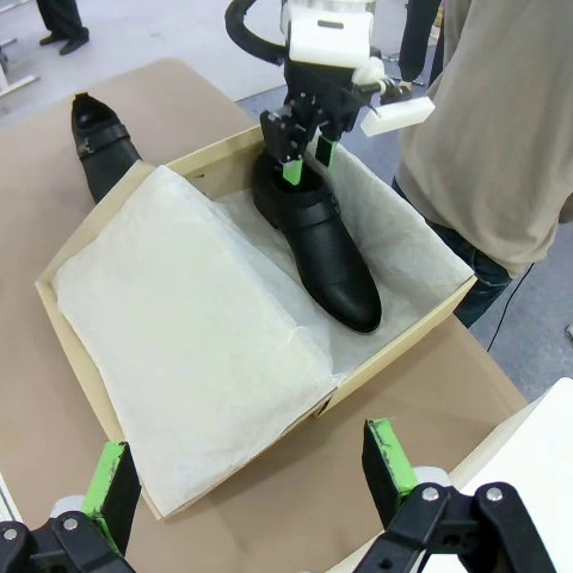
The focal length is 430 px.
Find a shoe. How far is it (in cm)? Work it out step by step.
Pixel: (334, 273)
Opposite edges: (294, 256), (344, 225)
Span in pixels = sqrt((344 - 294)^2 + (256 - 225)^2) = 59 px
Physical span: about 6.8 cm
Depth = focal length * physical span / span in pixels = 430 * 6.8 / 59 = 49.6 cm
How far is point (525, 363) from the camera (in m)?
1.07
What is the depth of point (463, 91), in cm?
43.9
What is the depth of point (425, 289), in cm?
46.1
